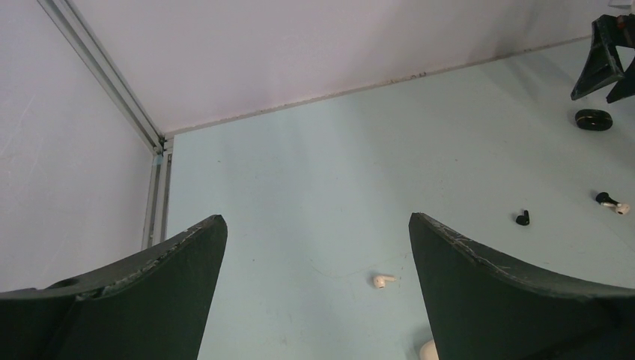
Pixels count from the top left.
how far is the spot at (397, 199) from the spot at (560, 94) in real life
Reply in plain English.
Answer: Straight line: 43.3cm.
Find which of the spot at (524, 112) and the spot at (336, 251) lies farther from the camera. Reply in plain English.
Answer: The spot at (524, 112) is the more distant one.
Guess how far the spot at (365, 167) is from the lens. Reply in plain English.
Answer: It's about 58.6cm away.
